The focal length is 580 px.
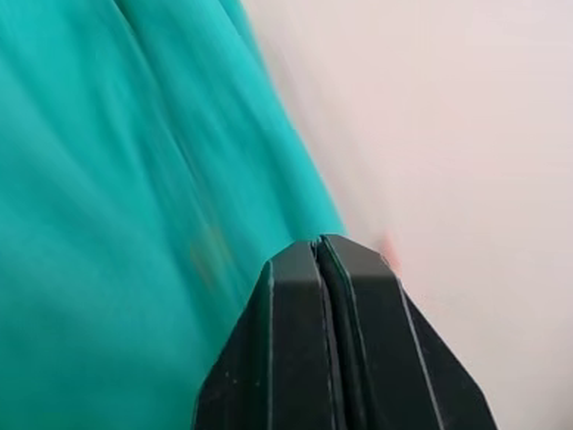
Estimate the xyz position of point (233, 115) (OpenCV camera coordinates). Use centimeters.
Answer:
(-1.3, -2.5, 14.5)

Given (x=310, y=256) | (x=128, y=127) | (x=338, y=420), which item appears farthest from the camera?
(x=128, y=127)

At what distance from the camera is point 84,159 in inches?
5.45

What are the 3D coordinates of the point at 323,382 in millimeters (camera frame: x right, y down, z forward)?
(4, 18, 62)

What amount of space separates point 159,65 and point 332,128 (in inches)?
2.16

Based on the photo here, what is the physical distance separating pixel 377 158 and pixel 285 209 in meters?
0.045

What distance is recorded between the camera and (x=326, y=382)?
0.062m

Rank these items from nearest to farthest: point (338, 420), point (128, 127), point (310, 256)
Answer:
point (338, 420) < point (310, 256) < point (128, 127)

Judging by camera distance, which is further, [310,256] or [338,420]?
[310,256]

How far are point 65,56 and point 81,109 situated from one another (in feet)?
0.054

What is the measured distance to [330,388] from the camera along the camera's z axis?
6.2cm

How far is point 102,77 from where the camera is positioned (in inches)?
5.65

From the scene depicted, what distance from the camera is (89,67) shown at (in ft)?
0.474

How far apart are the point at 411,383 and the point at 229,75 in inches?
4.04

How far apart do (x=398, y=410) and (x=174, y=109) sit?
102 mm

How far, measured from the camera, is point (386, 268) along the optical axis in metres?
0.078

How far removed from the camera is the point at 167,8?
0.474ft

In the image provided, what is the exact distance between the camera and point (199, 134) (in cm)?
14.2

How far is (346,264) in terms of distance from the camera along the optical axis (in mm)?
79

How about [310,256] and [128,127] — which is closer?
[310,256]

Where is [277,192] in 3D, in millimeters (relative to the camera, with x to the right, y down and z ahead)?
(-2, -6, 141)

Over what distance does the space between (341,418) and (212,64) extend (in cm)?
10.5
